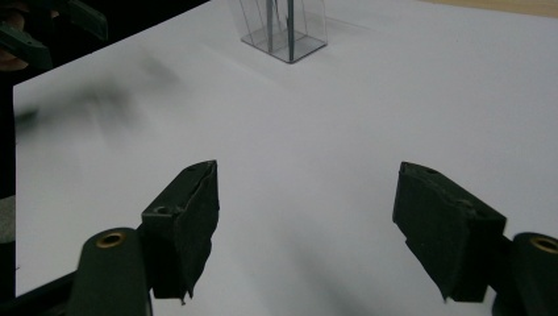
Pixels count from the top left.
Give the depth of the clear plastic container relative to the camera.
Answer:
Its depth is about 301 mm.
